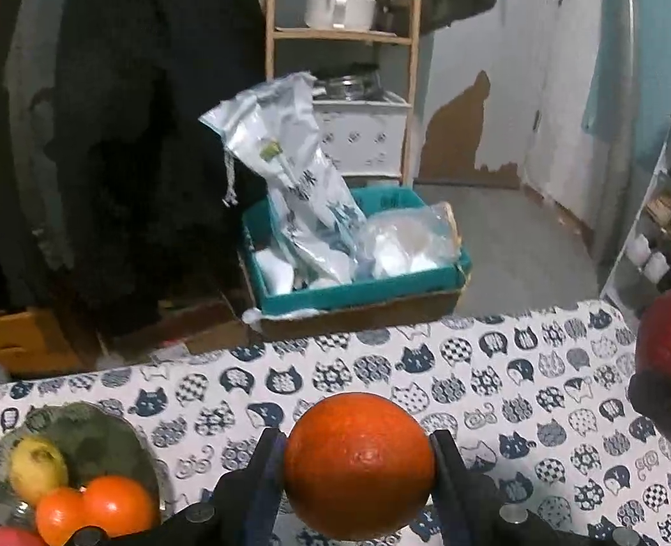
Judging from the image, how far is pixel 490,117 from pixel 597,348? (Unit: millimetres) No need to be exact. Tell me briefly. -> Close to 1484 millimeters.
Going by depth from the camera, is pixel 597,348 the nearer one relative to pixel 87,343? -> Yep.
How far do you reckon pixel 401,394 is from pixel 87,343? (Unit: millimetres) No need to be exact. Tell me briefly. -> Estimated: 792 millimeters.
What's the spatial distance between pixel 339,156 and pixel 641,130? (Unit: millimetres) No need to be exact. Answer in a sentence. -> It's about 1250 millimeters.
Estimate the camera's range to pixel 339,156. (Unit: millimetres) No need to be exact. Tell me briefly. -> 783 millimeters, roughly.
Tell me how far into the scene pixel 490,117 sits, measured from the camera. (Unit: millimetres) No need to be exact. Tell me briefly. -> Roughly 1631 millimeters from the viewpoint.
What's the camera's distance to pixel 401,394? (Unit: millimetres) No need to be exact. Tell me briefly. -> About 400 millimeters.
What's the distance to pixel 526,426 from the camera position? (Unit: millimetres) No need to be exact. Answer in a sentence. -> That's 374 millimeters.
